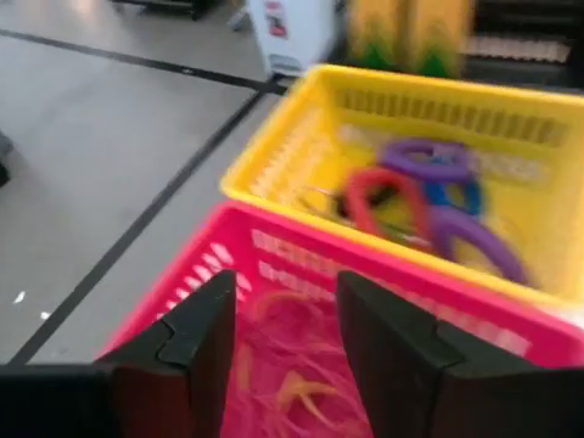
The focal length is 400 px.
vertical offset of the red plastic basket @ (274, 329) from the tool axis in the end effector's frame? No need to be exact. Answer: The up/down offset of the red plastic basket @ (274, 329) from the tool axis, in the gripper's own frame, is 7 centimetres down.
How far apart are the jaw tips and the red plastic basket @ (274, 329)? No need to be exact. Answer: The red plastic basket @ (274, 329) is 10 centimetres away.
